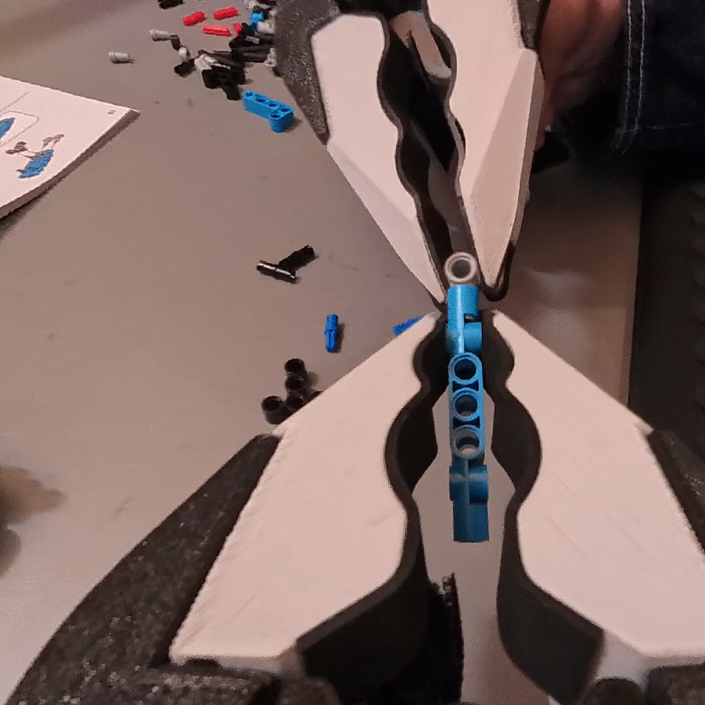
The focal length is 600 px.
Q: At what distance from the camera does the surface at column 245, row 503 appear?
A: approx. 85 millimetres
Q: what is distance of the small grey sleeve at column 460, row 269 to the camera
A: approx. 147 millimetres
Q: the camera and the surface at column 499, row 675 more than 400 millimetres apart? (yes/no)
A: no
Q: Looking at this photo, is the surface at column 49, row 530 farther from the camera than the surface at column 152, row 326? (yes/no)
A: no
Q: Say which is nearer to the lens: the surface at column 623, row 394 or the surface at column 629, row 467.
A: the surface at column 629, row 467
Q: Where along the depth axis is the surface at column 203, row 363, counting from the camera?
A: approx. 241 millimetres
